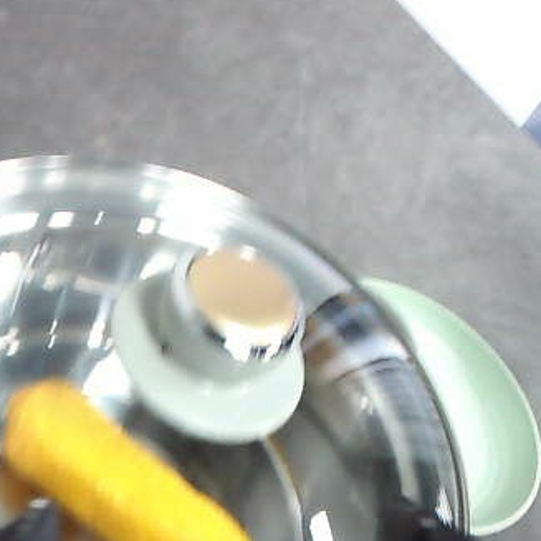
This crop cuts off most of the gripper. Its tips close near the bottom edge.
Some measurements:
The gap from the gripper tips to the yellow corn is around sixteen centimetres.
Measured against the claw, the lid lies left.
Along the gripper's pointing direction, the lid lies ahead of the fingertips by eighteen centimetres.
